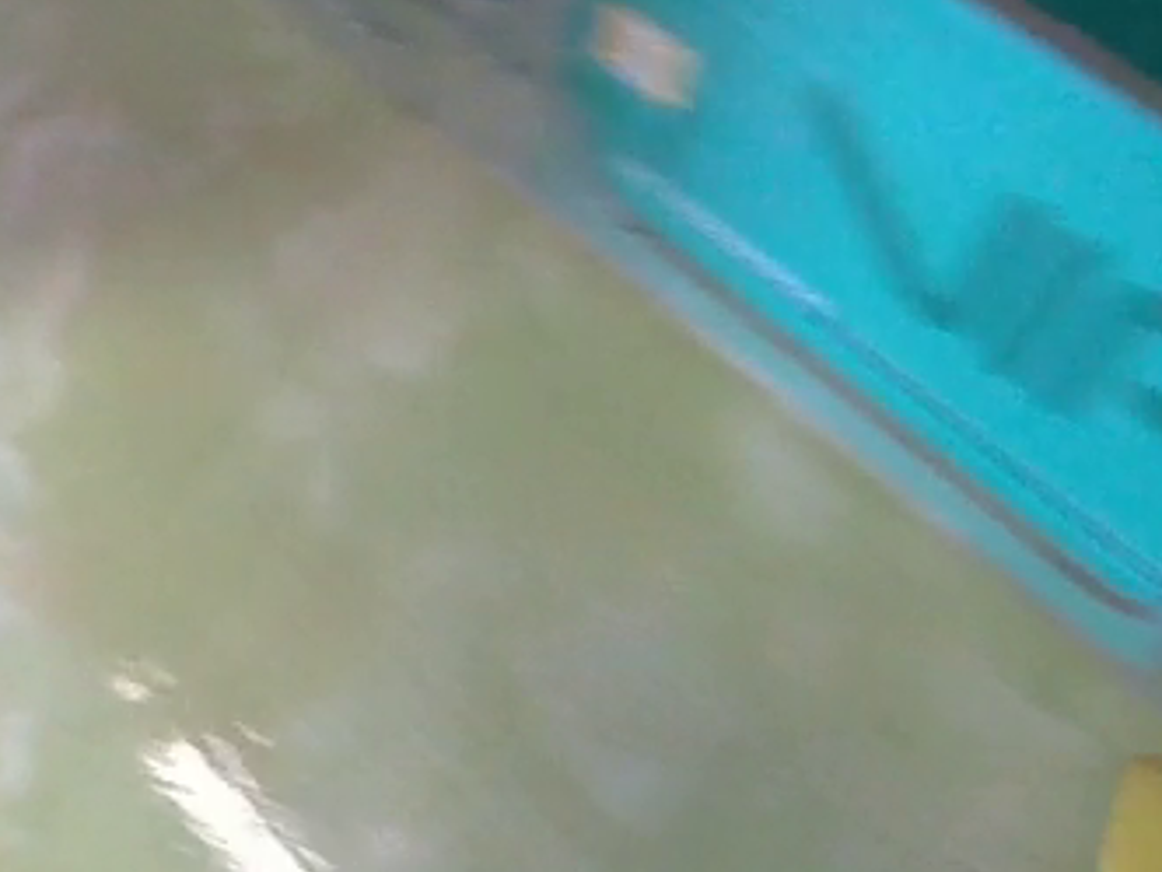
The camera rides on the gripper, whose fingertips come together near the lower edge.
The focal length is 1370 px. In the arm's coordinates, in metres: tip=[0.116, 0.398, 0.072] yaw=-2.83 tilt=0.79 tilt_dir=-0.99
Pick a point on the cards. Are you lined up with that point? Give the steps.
Cards: pixel (1027, 288)
Where the gripper would land, going straight down: (645, 807)
Offset right in the picture ≈ 0.043 m
Offset up in the picture ≈ 0.044 m
Picture right, in the arm's axes = (cos(yaw), sin(yaw)) = (cos(-2.83), sin(-2.83)) = (-0.952, -0.307)
Picture up, in the arm's axes = (-sin(yaw), cos(yaw)) = (0.307, -0.952)
Move = offset right * picture right + offset up * picture up = 0.043 * (-0.952, -0.307) + 0.044 * (0.307, -0.952) = (-0.027, -0.055) m
New position = tip + move = (0.116, 0.398) + (-0.027, -0.055) = (0.089, 0.343) m
Distance to move = sqrt((-0.027)^2 + (-0.055)^2) = 0.061 m
Lined up (within 0.02 m)? 0.061 >= 0.02, so no
